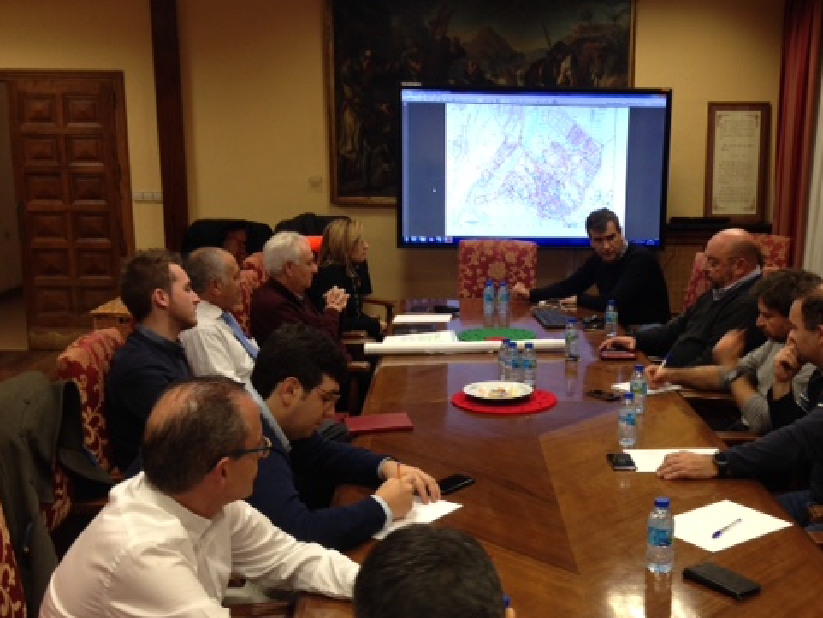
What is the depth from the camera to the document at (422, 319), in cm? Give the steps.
Opposite edges: (392, 318), (452, 318)
Actual size parallel to the image plane ≈ 31.0 cm
Size in pixels = 452 - 392 = 60 px
Focal length ≈ 1040 px
Distance = focal length · actual size / size in pixels = 1040 · 31.0 / 60 = 537.3 cm
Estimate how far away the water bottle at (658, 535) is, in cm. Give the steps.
Opposite edges: (661, 496), (659, 575)
Actual size parallel to the image plane ≈ 17.7 cm
Size in pixels = √((661 - 659)² + (575 - 496)²) = 79 px
Distance = focal length · actual size / size in pixels = 1040 · 17.7 / 79 = 233.0 cm
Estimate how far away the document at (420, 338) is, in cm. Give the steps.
Opposite edges: (383, 339), (457, 336)
Actual size parallel to the image plane ≈ 34.7 cm
Size in pixels = √((457 - 383)² + (339 - 336)²) = 74 px
Distance = focal length · actual size / size in pixels = 1040 · 34.7 / 74 = 487.7 cm
